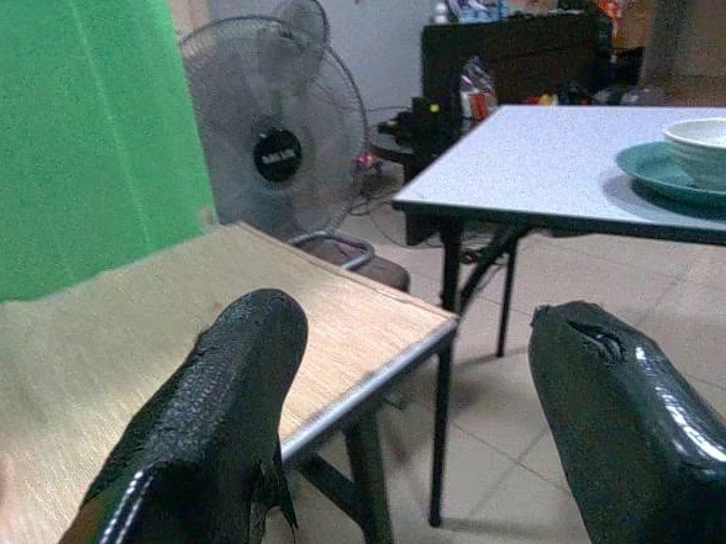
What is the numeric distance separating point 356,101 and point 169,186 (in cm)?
54.9

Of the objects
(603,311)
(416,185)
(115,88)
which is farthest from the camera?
(416,185)

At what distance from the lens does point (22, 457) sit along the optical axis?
1.009 feet

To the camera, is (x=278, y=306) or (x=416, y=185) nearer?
(x=278, y=306)

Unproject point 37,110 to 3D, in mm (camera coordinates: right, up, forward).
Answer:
(-284, 141, 442)

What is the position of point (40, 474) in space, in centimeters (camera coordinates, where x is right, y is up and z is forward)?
(-18.8, -11.8, 29.4)

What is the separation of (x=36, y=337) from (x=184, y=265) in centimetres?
14.3

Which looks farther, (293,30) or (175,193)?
(293,30)

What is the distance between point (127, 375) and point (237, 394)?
34.3 cm

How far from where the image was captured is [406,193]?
649mm

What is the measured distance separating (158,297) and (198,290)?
0.036 metres

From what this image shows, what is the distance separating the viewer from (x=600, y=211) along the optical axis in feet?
1.785

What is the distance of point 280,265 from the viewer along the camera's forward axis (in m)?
0.496

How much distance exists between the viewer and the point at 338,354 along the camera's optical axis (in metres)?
0.362

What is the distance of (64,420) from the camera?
33.3 cm

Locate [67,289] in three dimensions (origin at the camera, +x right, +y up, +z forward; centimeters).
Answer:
(-29.1, -1.7, 49.8)

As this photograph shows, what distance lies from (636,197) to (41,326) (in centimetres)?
62.2

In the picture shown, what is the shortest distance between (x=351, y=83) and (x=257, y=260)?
59.3cm

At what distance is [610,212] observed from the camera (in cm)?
53.8

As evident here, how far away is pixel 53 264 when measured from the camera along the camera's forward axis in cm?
48.6

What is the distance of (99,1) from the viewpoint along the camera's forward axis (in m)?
0.452

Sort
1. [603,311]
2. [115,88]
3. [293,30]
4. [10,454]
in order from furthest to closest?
[293,30], [115,88], [10,454], [603,311]

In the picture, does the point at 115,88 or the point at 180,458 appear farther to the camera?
the point at 115,88
